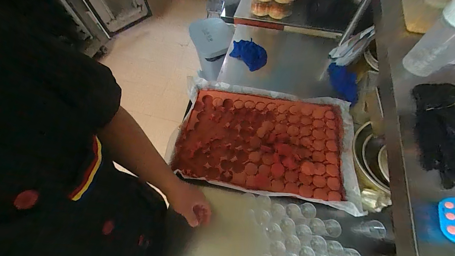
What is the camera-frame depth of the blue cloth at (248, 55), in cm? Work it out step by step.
Opposite edges: (233, 41), (265, 65)
Actual size across the view ~ 19.3 cm
Size in the image = sqrt((265 - 233)**2 + (65 - 41)**2) = 40 px
Focal length ~ 190 px
Depth = focal length * actual size / size in the image = 190 * 19.3 / 40 = 91.7 cm
